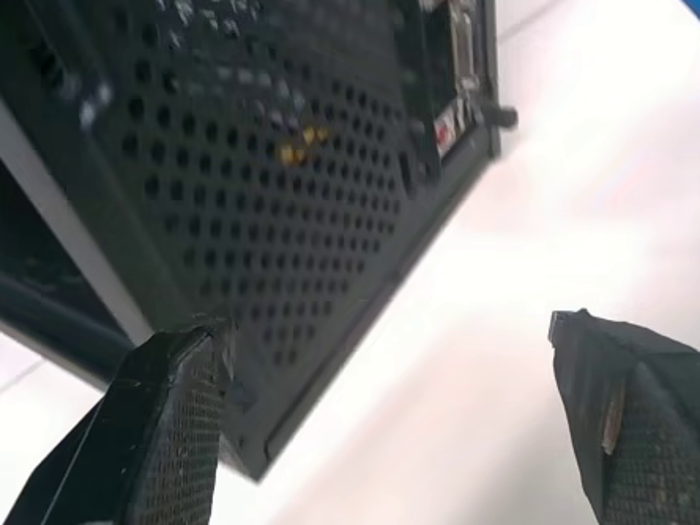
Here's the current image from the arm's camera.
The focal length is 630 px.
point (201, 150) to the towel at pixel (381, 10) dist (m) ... Not in frame.
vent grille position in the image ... (264, 103)
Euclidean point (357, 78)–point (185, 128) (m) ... 0.068
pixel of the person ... Can't see any person.
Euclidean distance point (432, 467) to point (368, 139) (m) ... 0.104
